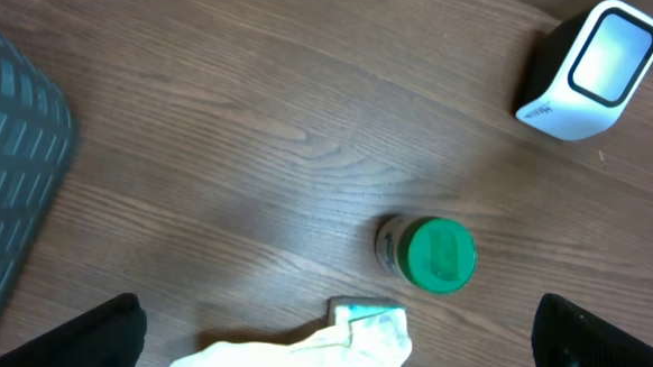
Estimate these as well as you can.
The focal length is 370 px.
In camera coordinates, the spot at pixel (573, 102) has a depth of 0.377 m.
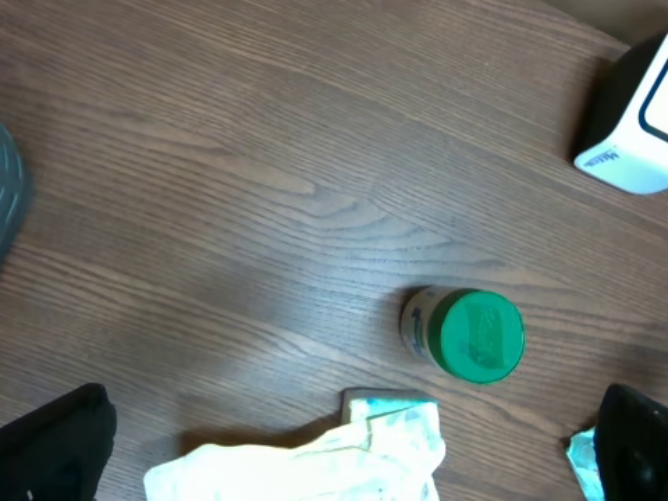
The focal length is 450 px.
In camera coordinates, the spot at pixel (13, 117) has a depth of 0.341 m.
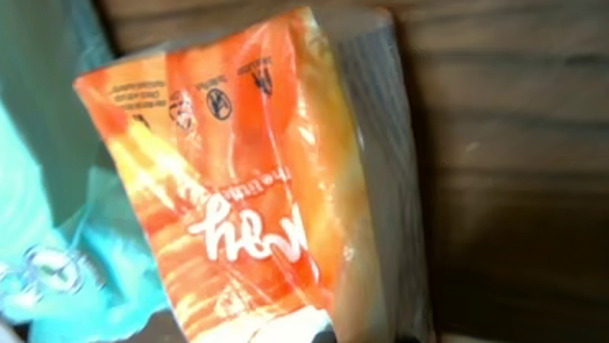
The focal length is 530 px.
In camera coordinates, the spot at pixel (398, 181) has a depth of 0.086 m.
